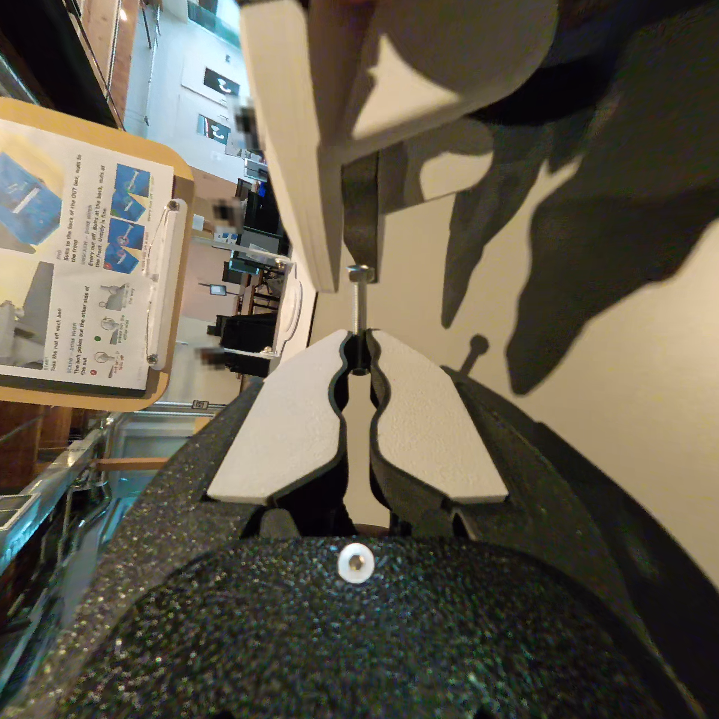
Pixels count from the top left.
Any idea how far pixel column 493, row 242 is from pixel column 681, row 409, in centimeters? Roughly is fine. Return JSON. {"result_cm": 9}
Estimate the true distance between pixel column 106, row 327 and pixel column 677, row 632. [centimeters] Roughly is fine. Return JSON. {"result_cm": 50}
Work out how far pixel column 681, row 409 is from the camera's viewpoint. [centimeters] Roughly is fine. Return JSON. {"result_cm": 8}
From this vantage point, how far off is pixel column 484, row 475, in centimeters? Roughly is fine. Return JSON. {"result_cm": 7}
